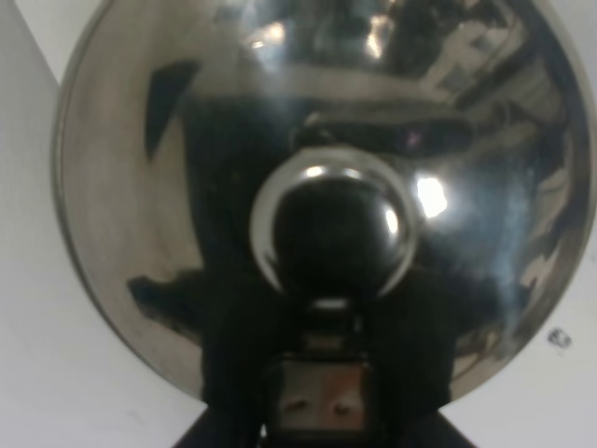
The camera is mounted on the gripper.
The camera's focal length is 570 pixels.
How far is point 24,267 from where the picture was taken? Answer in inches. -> Maybe 11.9 inches.
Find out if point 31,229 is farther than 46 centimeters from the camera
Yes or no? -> no
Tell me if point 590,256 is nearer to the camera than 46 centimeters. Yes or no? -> yes
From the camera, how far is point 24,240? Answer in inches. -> Estimated at 11.7 inches.
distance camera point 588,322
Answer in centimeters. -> Approximately 21.3 centimeters.
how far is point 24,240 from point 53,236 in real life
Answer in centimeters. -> About 1.4 centimeters apart.
